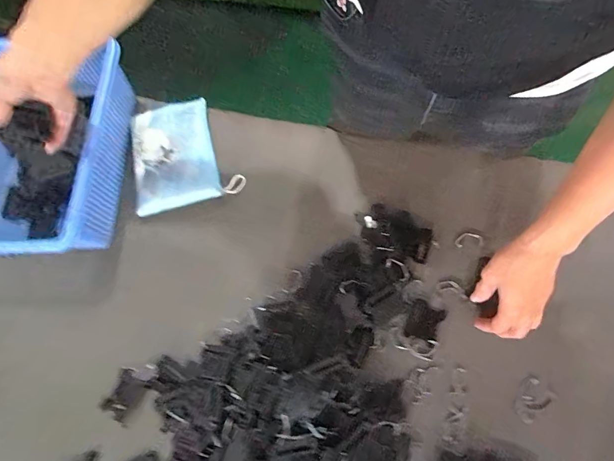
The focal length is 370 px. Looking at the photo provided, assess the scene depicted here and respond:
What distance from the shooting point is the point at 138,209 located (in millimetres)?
555

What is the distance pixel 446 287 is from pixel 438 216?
10.1 cm

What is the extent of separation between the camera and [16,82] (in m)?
0.431

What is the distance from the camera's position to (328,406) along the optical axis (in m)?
0.439

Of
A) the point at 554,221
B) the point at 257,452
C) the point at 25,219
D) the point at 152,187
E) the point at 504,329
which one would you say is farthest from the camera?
the point at 25,219

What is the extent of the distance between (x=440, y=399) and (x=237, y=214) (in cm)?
37.5

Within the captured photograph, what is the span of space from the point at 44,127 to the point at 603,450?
2.507ft

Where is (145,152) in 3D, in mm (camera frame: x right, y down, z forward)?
(-231, -114, 577)

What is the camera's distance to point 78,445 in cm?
49.1

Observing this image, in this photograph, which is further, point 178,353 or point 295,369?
point 178,353

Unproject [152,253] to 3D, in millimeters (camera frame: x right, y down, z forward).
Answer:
(-210, 32, 549)

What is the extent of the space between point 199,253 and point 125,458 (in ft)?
0.852

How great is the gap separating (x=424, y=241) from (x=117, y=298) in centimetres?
41.7

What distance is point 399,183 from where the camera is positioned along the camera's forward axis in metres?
0.532

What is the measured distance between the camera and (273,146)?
1.925 ft

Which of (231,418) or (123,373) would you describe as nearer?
(231,418)

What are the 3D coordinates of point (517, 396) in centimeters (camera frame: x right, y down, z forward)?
(25.6, 20.1, 42.4)

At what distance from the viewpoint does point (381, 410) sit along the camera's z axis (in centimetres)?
43.9

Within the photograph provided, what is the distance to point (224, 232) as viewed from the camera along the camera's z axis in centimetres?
56.0

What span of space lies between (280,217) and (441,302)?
0.836 ft

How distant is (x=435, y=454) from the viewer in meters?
0.418

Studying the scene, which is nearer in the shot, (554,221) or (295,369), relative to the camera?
(554,221)

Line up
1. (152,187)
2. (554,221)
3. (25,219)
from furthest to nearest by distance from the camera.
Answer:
(25,219) → (152,187) → (554,221)
